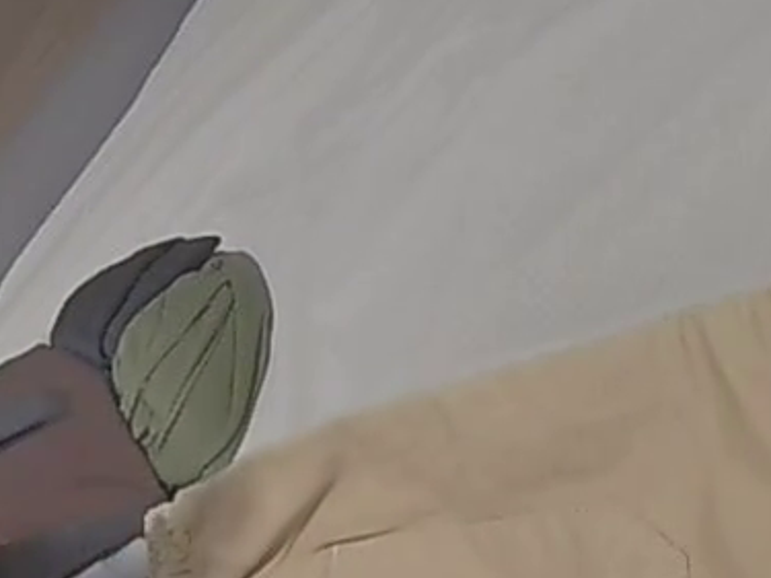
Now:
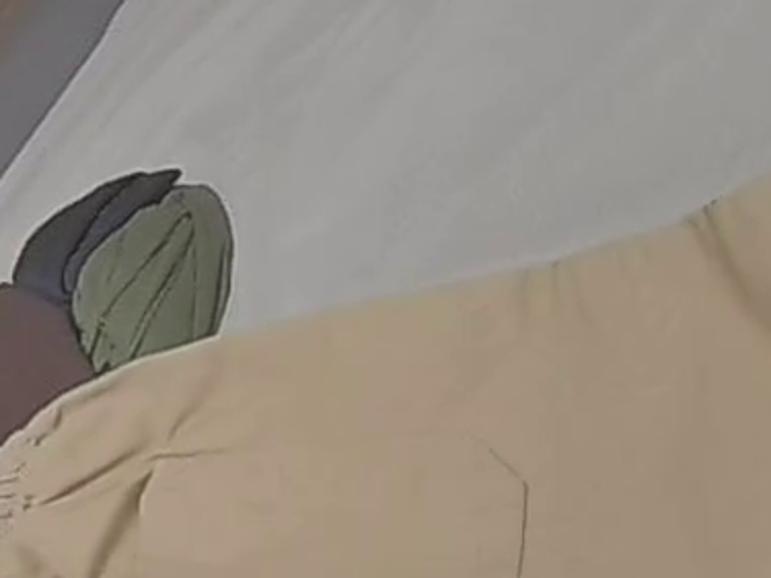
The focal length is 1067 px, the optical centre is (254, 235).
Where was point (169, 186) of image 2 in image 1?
[209, 252]
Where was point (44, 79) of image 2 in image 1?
[80, 134]
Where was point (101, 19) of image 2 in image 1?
[138, 76]
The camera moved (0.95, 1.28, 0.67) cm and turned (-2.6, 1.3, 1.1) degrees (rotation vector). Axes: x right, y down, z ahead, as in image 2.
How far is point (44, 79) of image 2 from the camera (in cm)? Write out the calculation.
Match in image 1: (80, 134)
Lens distortion: small
Corrected for the turn = (80, 134) rotated by (2.6, -1.3, -1.1) degrees = (52, 88)
Disparity in y = 88 − 79 = 9 px, too small to triangulate
Depth by eye ≈ 124.4 cm
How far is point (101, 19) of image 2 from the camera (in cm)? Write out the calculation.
Match in image 1: (138, 76)
Lens distortion: small
Corrected for the turn = (138, 76) rotated by (2.6, -1.3, -1.1) degrees = (109, 28)
Disparity in y = 28 − 19 = 9 px, too small to triangulate
Depth by eye ≈ 131.6 cm
